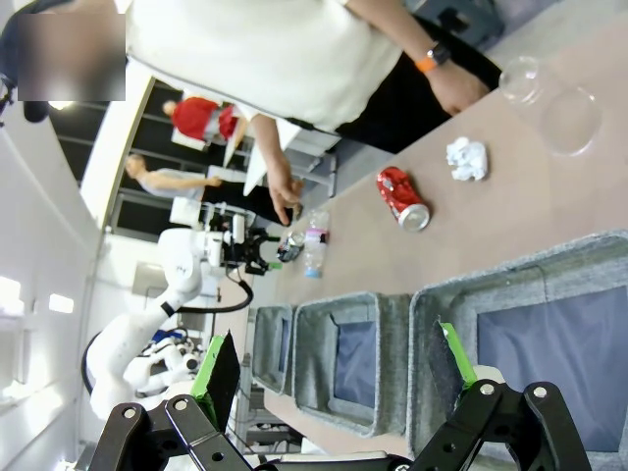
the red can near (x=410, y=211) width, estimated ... 50 millimetres.
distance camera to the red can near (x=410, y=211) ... 527 millimetres.
